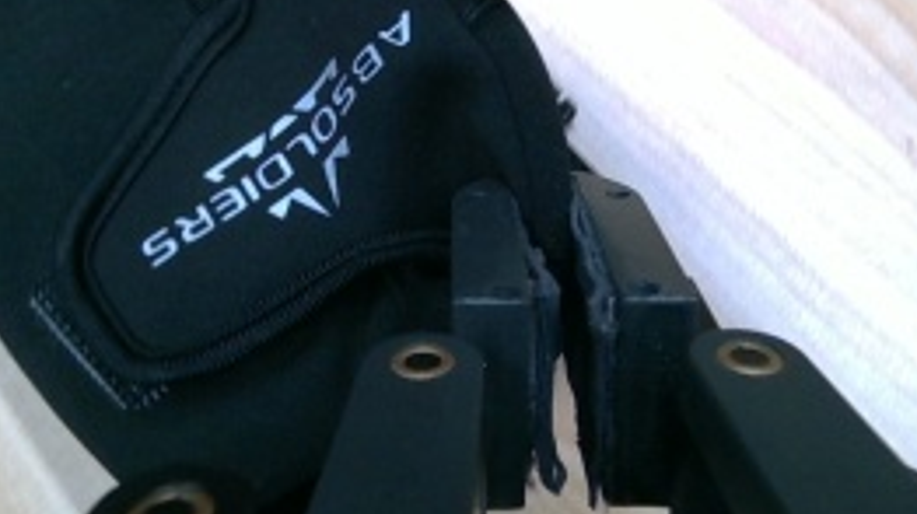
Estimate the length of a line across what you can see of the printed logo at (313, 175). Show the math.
True span ≈ 1.2 cm
Edges: (270, 127), (337, 203)
Span in pixels = √((337 - 270)² + (203 - 127)²) = 101 px
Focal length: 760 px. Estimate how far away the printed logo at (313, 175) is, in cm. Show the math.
Distance = focal length · true span / span in pixels = 760 · 1.2 / 101 = 9.0 cm
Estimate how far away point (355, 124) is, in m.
0.090
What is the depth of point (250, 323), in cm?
8.9
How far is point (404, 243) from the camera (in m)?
0.090
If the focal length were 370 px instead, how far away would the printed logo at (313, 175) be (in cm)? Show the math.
Distance = focal length · true span / span in pixels = 370 · 1.2 / 101 = 4.4 cm
